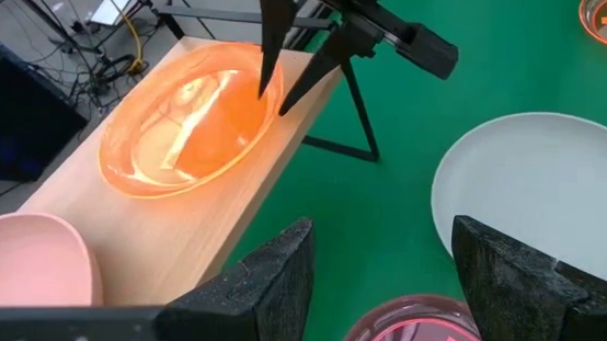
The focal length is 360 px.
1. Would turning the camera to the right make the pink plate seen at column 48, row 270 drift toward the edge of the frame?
yes
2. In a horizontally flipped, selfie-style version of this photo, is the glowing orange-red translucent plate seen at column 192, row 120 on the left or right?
right
